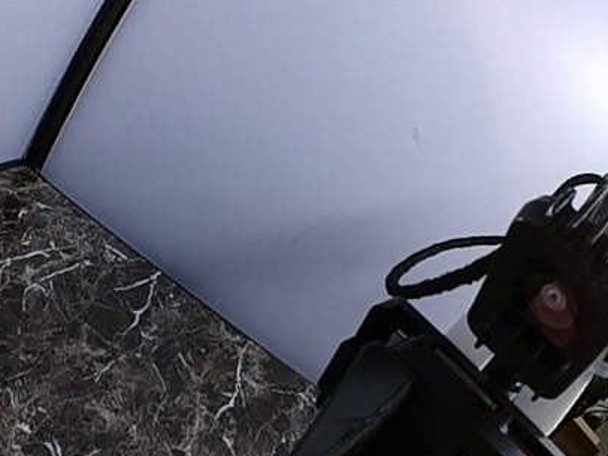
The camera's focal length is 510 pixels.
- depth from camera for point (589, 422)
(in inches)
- about 132.3 in
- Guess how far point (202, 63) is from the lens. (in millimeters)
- about 757 mm
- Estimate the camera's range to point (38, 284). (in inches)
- about 22.2 in
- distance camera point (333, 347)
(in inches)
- about 32.8 in
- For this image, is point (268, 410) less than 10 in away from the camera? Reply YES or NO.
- NO
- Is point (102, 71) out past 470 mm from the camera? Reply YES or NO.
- YES
